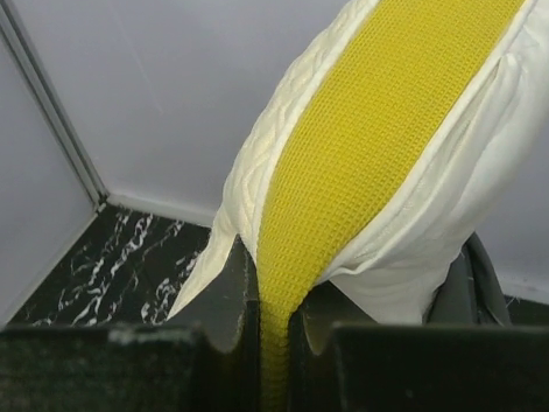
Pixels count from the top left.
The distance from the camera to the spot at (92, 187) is 95.0 centimeters.
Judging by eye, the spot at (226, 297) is 8.9 centimeters from the camera.
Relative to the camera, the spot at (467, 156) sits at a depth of 11.1 centimeters.
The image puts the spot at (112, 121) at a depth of 80.3 centimeters.
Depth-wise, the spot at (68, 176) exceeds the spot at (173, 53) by 26.3 centimeters.
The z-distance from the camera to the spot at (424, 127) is 10.1 centimeters.
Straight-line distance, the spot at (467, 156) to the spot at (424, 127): 1.8 centimeters.
